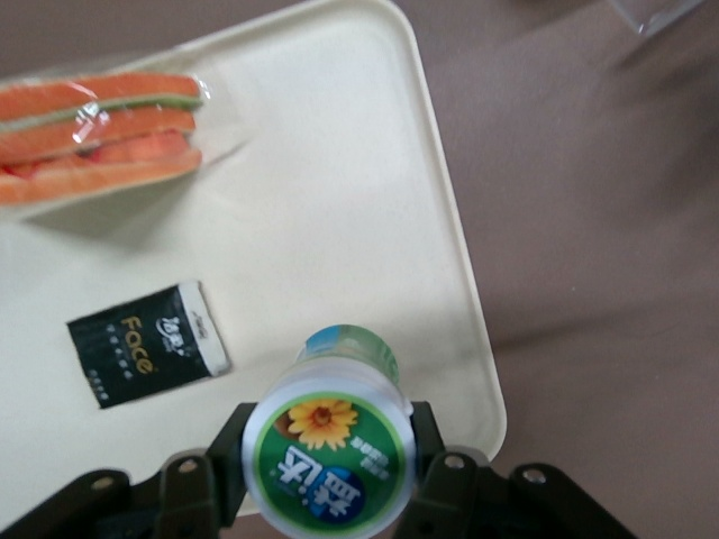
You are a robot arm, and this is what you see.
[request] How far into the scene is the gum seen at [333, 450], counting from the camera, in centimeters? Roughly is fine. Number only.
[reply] 13
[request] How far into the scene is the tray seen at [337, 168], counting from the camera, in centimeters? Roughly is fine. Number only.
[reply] 24
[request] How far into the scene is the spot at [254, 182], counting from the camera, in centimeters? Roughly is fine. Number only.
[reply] 25
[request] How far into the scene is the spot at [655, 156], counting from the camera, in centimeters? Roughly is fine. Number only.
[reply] 22
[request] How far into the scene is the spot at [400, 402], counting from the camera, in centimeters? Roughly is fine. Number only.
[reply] 13
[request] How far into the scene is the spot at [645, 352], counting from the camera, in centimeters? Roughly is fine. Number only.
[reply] 23
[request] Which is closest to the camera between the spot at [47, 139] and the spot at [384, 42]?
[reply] spot at [47, 139]
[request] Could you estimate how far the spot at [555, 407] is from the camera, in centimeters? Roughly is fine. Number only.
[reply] 24
